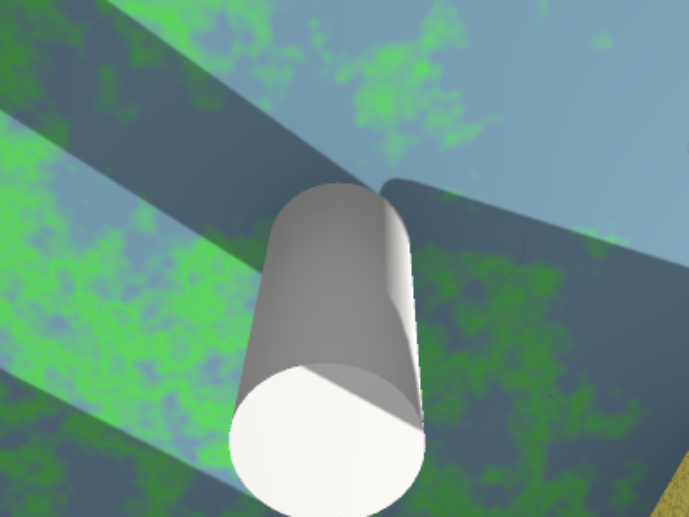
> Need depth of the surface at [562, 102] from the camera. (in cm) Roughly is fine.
18 cm
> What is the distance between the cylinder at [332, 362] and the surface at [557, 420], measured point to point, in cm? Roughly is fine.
9 cm
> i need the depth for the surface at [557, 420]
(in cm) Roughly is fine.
21 cm
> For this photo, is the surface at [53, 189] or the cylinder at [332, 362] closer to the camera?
the cylinder at [332, 362]
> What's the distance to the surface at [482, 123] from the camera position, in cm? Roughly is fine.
18 cm
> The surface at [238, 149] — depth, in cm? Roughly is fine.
18 cm
